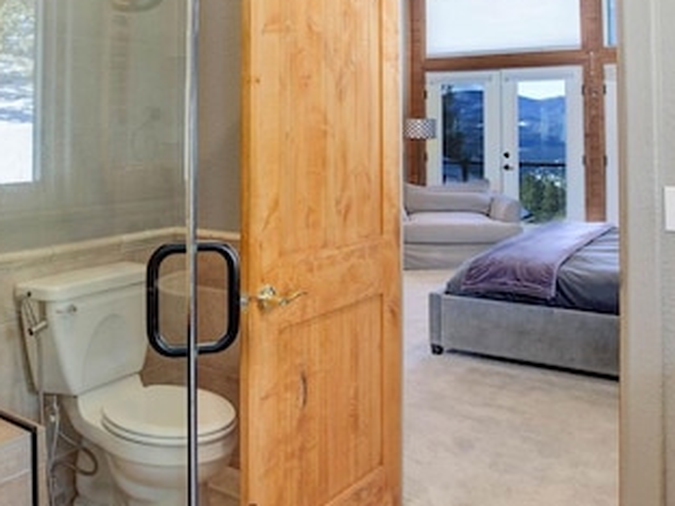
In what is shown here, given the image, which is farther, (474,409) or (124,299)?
(474,409)

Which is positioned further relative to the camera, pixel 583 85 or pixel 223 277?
pixel 583 85

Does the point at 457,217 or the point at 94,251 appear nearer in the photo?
the point at 94,251

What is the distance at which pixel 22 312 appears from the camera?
2.19 meters

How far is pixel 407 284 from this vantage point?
642 centimetres

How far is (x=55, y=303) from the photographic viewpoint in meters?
2.14

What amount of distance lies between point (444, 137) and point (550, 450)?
19.1 feet

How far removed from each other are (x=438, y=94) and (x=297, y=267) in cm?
688

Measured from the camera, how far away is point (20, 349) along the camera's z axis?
222cm

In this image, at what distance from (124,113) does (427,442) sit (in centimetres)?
197

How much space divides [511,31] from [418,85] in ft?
4.35

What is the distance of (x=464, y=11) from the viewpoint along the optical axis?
315 inches

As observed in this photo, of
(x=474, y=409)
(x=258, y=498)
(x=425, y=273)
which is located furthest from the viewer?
(x=425, y=273)

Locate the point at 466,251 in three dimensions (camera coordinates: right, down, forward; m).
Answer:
(1.36, -0.03, 6.95)

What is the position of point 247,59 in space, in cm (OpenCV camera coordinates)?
(-24, -51, 167)

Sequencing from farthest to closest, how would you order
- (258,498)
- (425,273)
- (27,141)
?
(425,273) > (27,141) > (258,498)

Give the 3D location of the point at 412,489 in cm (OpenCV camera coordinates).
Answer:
(29, 92, 268)

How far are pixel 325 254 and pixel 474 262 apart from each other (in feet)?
7.98

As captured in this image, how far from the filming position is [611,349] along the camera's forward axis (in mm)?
3751

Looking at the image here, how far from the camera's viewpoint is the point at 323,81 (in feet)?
6.31

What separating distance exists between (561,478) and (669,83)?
170 cm

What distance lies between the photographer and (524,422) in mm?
3312

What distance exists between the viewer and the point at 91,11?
7.36 feet
